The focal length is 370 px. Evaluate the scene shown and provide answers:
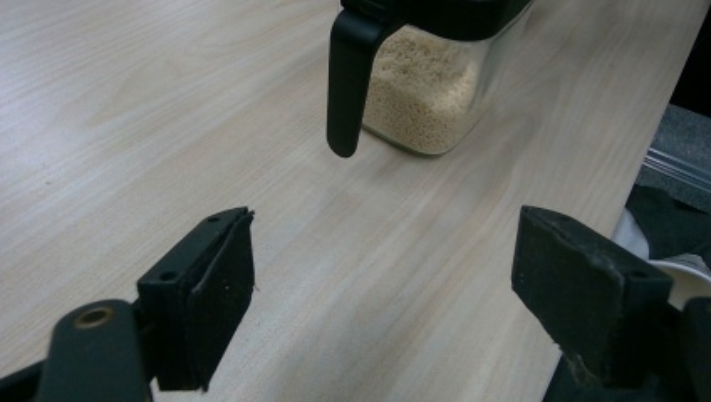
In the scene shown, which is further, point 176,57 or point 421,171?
point 176,57

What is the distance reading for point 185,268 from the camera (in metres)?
0.068

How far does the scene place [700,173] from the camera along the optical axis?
1.032m

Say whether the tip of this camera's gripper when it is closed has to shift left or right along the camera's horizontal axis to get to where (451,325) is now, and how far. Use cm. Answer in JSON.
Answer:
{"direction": "right", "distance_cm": 2.7}

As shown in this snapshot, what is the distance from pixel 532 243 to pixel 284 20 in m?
0.244

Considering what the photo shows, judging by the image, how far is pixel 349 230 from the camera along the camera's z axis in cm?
16.2

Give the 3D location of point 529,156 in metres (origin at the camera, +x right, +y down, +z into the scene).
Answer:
(0.092, -0.024, 0.193)

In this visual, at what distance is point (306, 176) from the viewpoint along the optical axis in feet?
0.588

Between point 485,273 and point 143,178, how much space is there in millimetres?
163

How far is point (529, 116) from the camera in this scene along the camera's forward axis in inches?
8.33

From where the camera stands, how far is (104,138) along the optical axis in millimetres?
188

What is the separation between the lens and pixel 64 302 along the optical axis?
0.453 ft

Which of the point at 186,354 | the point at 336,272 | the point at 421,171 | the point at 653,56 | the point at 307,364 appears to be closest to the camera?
the point at 186,354

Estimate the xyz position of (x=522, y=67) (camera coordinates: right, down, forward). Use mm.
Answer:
(111, -89, 240)

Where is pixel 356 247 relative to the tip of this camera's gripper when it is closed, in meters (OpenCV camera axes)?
(-0.009, 0.012, 0.044)

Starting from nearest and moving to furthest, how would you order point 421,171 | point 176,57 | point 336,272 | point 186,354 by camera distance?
1. point 186,354
2. point 336,272
3. point 421,171
4. point 176,57

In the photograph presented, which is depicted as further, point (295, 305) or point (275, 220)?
point (275, 220)

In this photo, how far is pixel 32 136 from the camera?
0.186 metres

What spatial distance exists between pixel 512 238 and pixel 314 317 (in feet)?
0.306

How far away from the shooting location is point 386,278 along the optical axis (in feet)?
0.490

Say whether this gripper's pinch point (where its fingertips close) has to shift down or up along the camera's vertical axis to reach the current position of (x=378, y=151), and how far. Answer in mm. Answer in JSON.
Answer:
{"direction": "up", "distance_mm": 33}

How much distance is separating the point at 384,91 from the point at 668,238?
223 mm

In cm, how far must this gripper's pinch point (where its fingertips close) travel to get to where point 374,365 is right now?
5.4

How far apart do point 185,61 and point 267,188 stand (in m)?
0.119

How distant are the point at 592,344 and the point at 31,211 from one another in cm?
21.1

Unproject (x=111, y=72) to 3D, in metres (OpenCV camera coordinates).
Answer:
(-0.148, -0.078, 0.219)

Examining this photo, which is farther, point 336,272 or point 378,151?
point 378,151
